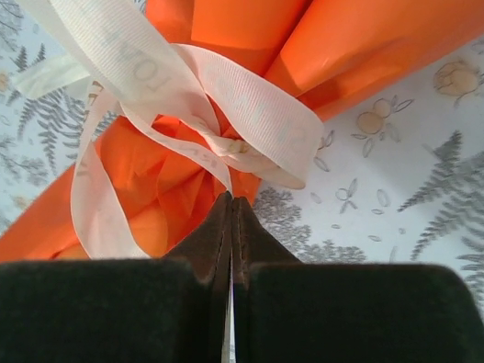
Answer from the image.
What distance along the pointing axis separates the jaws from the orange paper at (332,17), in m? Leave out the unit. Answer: 0.029
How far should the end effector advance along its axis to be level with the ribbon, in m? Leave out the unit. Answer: 0.022
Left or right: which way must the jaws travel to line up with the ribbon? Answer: left
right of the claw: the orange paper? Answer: Yep.
